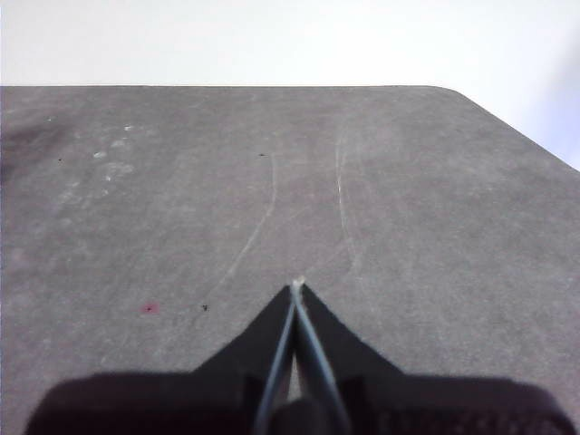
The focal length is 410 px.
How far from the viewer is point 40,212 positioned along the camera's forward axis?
0.371m

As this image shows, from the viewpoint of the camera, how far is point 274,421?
0.082 metres

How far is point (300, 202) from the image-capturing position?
0.409 meters

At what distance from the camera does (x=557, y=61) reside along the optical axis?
30.38 inches

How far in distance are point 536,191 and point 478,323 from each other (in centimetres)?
23.6

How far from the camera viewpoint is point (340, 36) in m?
0.695

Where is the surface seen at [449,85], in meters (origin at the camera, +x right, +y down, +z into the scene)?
(0.286, -0.245, 0.770)

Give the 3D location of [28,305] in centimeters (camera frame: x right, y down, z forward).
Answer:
(-18.3, 6.1, 27.9)

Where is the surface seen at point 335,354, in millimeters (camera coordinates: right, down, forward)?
(8, 29, 86)

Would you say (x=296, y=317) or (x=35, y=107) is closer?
(x=296, y=317)

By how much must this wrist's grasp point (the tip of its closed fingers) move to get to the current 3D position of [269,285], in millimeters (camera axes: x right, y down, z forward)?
(-21, 26, 174)

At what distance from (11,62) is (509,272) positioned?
30.12 inches

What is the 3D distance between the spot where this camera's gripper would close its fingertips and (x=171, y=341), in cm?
16.0

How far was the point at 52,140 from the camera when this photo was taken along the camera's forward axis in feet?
1.644

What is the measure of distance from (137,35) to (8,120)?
0.759ft

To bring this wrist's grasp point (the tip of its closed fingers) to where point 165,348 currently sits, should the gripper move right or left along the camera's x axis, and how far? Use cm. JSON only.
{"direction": "left", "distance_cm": 8.2}

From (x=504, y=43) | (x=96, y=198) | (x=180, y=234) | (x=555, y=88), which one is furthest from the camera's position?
(x=555, y=88)

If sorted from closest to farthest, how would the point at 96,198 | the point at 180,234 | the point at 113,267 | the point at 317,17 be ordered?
the point at 113,267, the point at 180,234, the point at 96,198, the point at 317,17

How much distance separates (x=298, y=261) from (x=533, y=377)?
6.95 inches

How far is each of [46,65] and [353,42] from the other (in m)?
0.507

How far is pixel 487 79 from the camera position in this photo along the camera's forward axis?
2.535ft

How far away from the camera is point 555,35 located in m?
0.742

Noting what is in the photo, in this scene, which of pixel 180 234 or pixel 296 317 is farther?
pixel 180 234

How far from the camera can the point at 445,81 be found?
76.4 cm

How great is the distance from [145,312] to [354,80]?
595 mm

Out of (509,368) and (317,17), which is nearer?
(509,368)

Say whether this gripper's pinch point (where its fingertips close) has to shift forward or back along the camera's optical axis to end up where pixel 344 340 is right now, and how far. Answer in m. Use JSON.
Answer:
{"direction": "back", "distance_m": 0.042}
